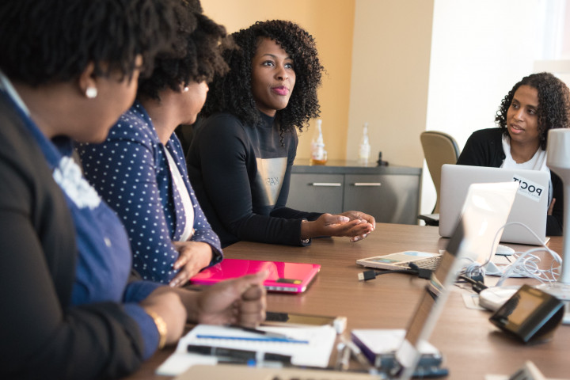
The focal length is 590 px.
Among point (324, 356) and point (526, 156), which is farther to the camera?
point (526, 156)

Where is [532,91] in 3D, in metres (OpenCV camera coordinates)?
(1.24, -0.50, 2.99)

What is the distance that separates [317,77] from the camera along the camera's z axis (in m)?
2.54

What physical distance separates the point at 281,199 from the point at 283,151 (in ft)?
0.62

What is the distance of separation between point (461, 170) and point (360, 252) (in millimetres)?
478

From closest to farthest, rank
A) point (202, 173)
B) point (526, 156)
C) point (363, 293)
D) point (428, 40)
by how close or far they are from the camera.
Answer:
point (363, 293) → point (202, 173) → point (526, 156) → point (428, 40)

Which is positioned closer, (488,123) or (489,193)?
(489,193)

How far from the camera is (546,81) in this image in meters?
3.00

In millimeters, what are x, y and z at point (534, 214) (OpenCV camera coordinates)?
(827, 80, 1968)

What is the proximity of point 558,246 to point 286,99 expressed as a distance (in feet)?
3.73

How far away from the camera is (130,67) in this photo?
0.85 m

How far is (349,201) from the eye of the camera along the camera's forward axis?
4.00m

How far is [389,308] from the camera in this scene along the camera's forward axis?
1229 mm

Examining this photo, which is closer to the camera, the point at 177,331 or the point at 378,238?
the point at 177,331

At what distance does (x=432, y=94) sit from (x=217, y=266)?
9.90 ft

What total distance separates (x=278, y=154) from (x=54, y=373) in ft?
5.46

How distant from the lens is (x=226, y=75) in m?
2.28

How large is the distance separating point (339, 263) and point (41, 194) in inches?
40.4

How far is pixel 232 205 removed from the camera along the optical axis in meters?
2.00

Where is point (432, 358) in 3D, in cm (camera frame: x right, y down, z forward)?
(22, 25, 90)

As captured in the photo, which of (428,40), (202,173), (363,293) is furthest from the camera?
(428,40)

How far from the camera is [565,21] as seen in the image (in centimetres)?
436

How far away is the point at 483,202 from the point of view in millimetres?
1438
